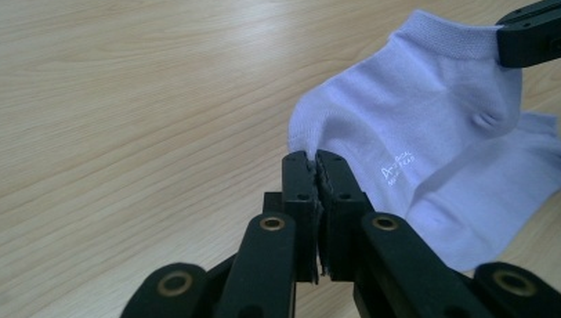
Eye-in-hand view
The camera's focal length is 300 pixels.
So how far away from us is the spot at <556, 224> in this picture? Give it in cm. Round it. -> 21 centimetres
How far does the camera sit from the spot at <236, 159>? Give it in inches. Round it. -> 8 inches
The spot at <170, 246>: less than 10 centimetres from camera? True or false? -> False
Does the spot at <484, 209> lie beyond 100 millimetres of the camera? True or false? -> True
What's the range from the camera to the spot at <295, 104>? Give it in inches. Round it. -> 10 inches
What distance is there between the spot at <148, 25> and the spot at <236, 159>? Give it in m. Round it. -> 0.16 metres
